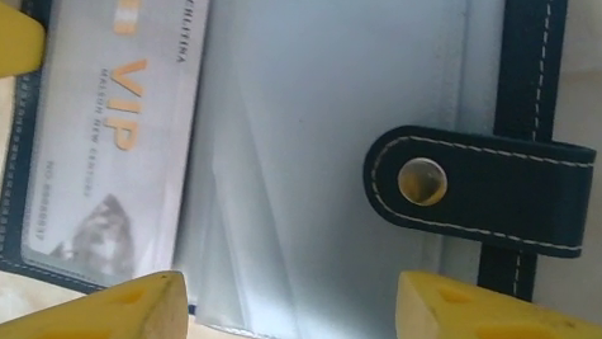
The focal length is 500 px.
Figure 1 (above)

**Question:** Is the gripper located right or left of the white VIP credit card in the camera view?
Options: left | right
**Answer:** right

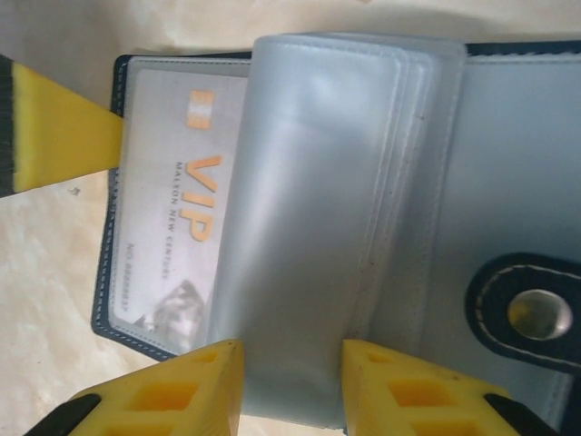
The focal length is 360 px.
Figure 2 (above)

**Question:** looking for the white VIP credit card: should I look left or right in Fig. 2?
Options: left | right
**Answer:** left

